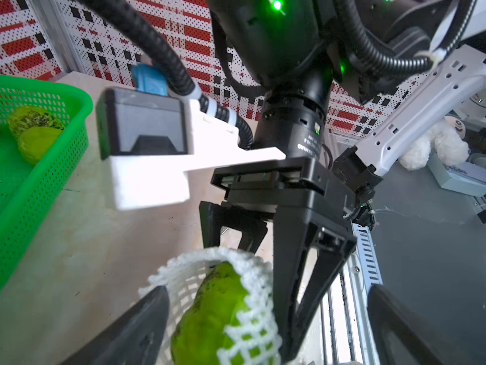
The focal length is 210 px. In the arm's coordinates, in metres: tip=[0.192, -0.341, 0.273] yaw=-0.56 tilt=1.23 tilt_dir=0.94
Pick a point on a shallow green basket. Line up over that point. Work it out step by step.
Shallow green basket: pixel (26, 186)
Spot straight below the gripper: (260, 309)
Error right in the picture: about -0.289 m
Error up in the picture: about 0.148 m
Picture right, in the arm's axes = (cos(yaw), sin(yaw)) = (cos(-0.56), sin(-0.56)) = (0.847, -0.531)
Picture up, in the arm's axes = (-sin(yaw), cos(yaw)) = (0.531, 0.847)
Move = error right * picture right + error up * picture up = -0.289 * (0.847, -0.531) + 0.148 * (0.531, 0.847) = (-0.166, 0.279) m
Goal = tip + move = (0.192, -0.341) + (-0.166, 0.279) = (0.026, -0.062) m
Length of the move = sqrt((-0.166)^2 + 0.279^2) = 0.325 m
Lined up before the move (within 0.02 m)? 0.325 >= 0.02, so no
